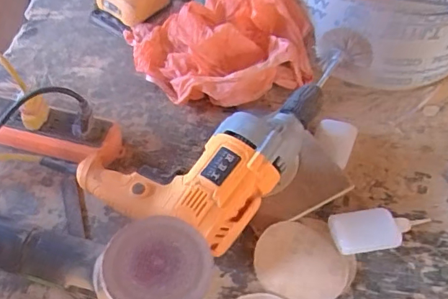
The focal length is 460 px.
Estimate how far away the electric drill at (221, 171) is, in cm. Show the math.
Opposite edges: (76, 169), (341, 58)
Physical size ≈ 34.3 cm
Size in pixels = √((341 - 76)² + (169 - 58)²) = 287 px
Depth = focal length × physical size / size in pixels = 460 × 34.3 / 287 = 55.0 cm
